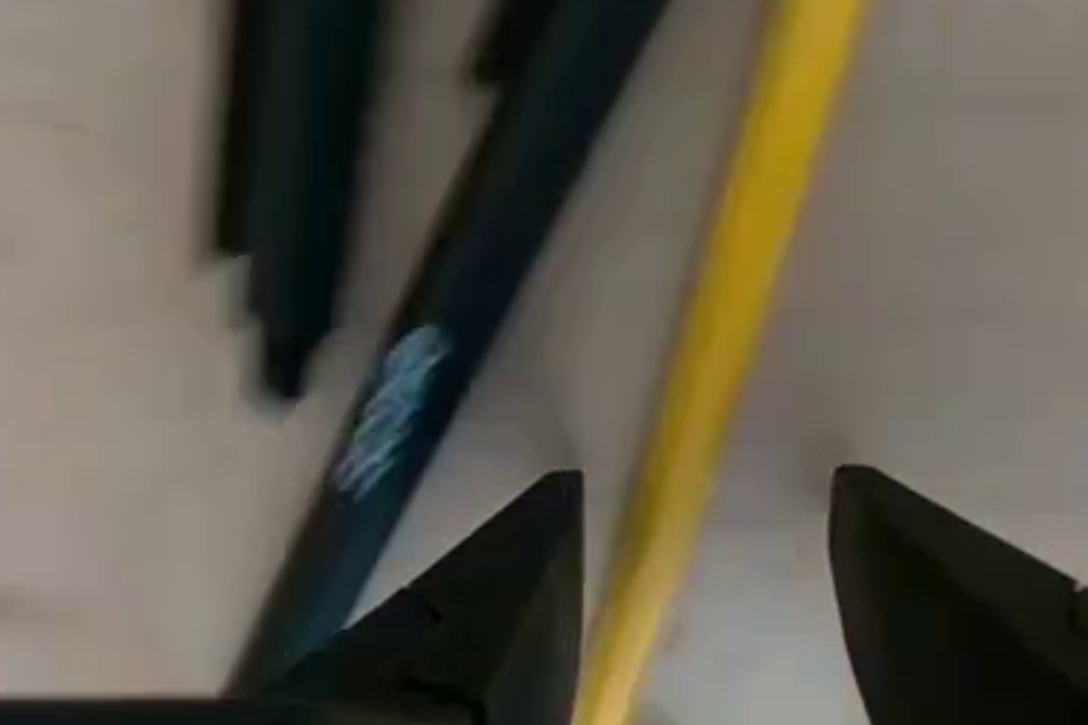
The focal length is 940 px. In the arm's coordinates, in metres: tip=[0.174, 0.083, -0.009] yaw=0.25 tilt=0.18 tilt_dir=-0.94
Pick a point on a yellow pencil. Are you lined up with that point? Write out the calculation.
Yellow pencil: at (741, 279)
Spot straight below the gripper: (700, 490)
Error right in the picture ≈ 0.003 m
Error up in the picture ≈ 0.027 m
Picture right, in the arm's axes = (cos(yaw), sin(yaw)) = (cos(0.25), sin(0.25)) = (0.969, 0.247)
Picture up, in the arm's axes = (-sin(yaw), cos(yaw)) = (-0.247, 0.969)
Move = error right × picture right + error up × picture up = 0.003 × (0.969, 0.247) + 0.027 × (-0.247, 0.969) = (-0.004, 0.027) m
New position = tip + move = (0.174, 0.083) + (-0.004, 0.027) = (0.170, 0.110) m
Distance to move = √((-0.004)² + 0.027²) = 0.027 m
Lined up (within 0.02 m)? 0.027 ≥ 0.02, so no
